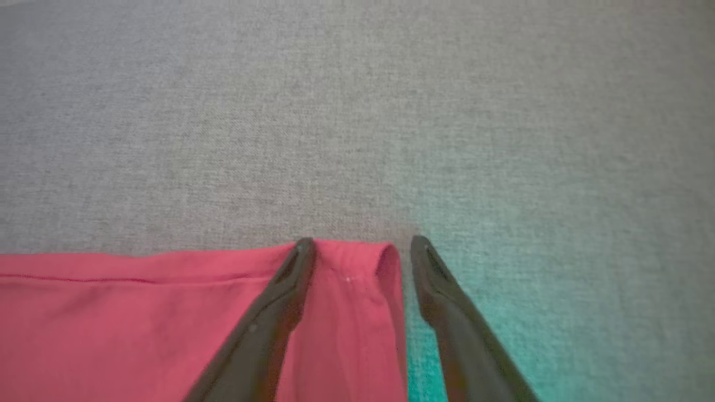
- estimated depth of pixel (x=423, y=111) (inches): 4.5
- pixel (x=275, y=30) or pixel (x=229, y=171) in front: pixel (x=229, y=171)
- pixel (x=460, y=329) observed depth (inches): 2.7
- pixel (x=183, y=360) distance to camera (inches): 3.6
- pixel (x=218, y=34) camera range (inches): 5.3
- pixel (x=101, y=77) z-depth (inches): 5.1
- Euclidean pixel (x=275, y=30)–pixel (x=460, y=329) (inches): 6.0
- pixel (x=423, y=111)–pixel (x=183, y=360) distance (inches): 5.1
